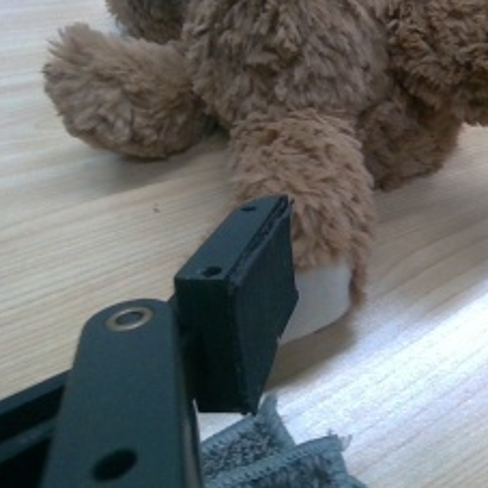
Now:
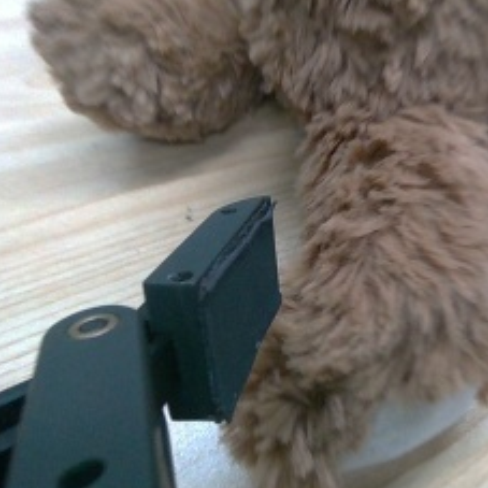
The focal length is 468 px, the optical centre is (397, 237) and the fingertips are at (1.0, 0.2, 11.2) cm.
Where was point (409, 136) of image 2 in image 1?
[291, 126]
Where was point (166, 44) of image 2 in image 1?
[137, 86]
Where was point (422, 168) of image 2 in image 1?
[297, 145]
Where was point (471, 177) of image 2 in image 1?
[331, 147]
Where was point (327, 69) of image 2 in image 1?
[241, 92]
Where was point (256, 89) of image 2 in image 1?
[205, 117]
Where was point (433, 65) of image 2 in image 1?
[306, 82]
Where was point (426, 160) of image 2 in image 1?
[300, 140]
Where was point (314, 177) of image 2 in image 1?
[235, 161]
